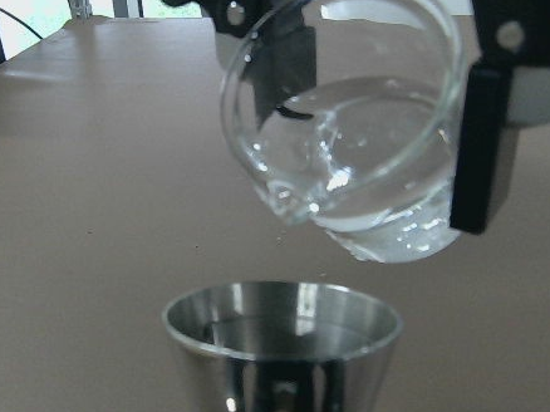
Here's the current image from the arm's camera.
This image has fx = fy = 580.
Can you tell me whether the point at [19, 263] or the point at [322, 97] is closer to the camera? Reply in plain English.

The point at [322, 97].

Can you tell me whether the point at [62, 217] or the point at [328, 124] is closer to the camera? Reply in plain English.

The point at [328, 124].

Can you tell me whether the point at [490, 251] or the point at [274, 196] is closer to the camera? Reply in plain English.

The point at [274, 196].

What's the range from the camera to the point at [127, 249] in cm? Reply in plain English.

Roughly 45.6cm from the viewpoint.

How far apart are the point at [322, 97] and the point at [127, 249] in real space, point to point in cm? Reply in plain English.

I'd say 35.1cm.

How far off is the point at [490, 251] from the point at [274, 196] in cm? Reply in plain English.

Approximately 33.2cm.

